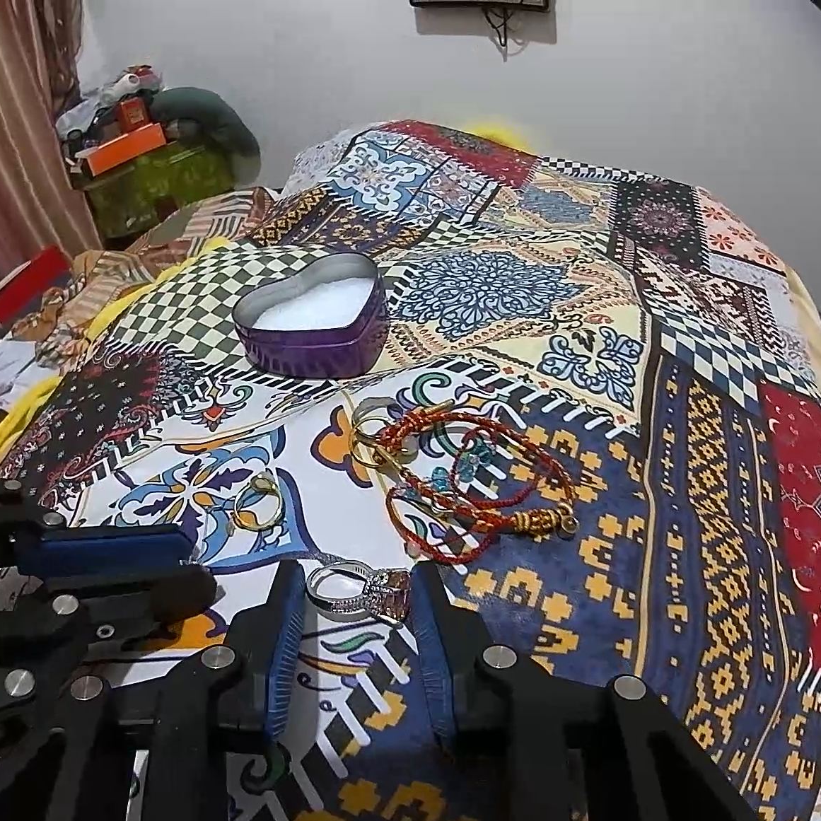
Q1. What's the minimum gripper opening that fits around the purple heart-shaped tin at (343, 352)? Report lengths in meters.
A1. 0.093 m

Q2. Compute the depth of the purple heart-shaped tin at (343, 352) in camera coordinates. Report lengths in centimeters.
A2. 23.5 cm

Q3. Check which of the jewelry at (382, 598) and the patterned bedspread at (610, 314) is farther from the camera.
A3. The patterned bedspread

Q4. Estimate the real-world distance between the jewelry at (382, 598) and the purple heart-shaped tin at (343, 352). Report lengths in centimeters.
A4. 15.2 cm

